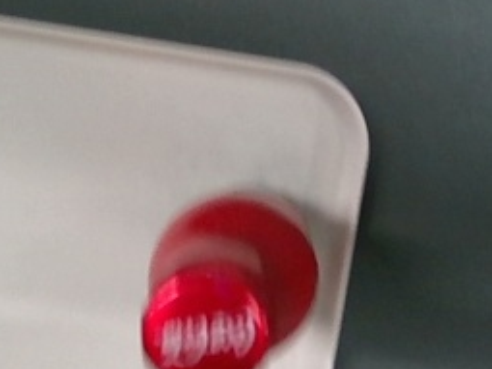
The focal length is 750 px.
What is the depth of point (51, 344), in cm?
33.5
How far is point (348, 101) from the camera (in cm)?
32.5
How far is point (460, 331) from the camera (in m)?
0.331
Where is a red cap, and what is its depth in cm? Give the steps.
Position in the image: (203, 329)
Endpoints: (148, 354), (259, 299)
Apparent span = sqrt((259 - 148)^2 + (354 - 299)^2) = 124 px
Real span: about 2.5 cm
Distance from the camera = focal length * real span / apparent span = 750 * 2.5 / 124 = 15.1 cm
